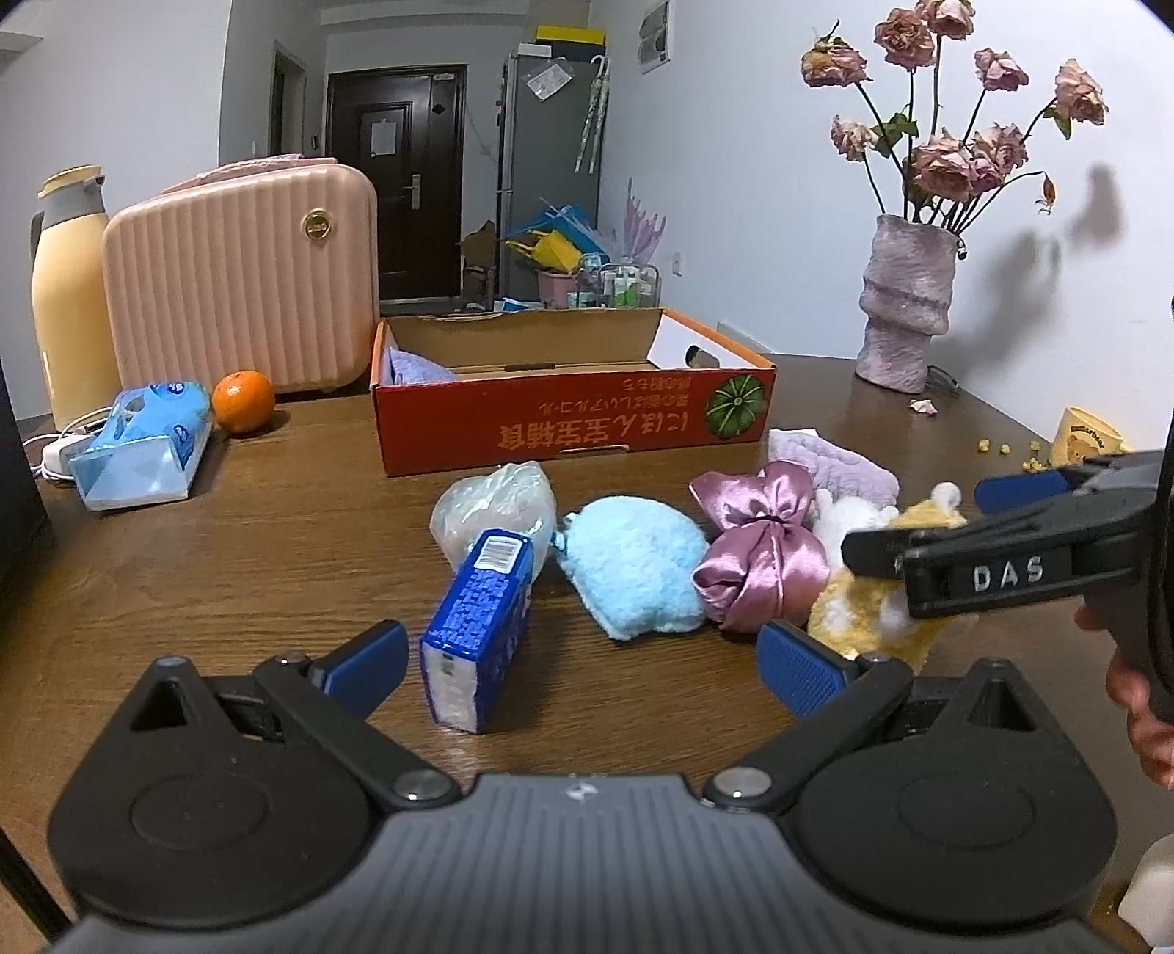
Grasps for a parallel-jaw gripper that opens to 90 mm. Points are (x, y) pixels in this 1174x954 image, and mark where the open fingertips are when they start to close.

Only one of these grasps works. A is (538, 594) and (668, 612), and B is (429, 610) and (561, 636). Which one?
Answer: B

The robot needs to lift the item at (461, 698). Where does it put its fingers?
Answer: [[421, 613], [564, 650]]

